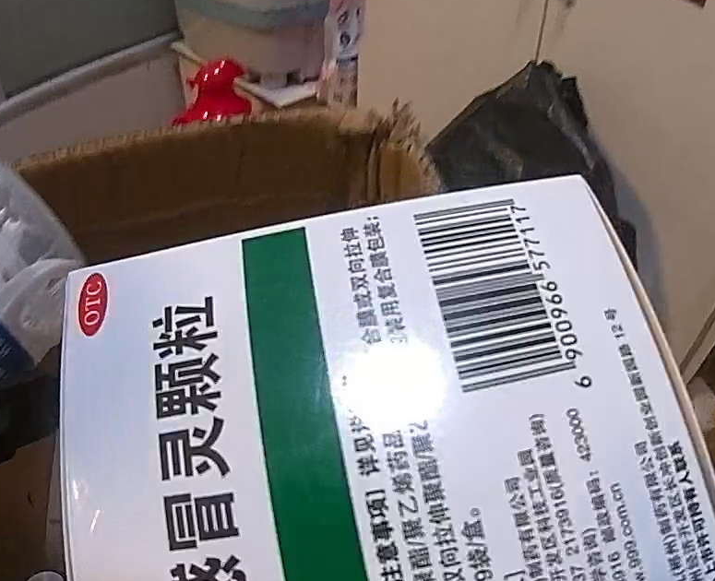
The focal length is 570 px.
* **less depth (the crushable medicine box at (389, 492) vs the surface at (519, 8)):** the crushable medicine box at (389, 492)
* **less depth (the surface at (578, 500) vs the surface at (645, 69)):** the surface at (578, 500)
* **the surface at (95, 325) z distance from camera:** 7.0cm
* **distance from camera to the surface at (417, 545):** 5.7cm
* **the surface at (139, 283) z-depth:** 7.3cm
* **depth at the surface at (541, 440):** 6.1cm
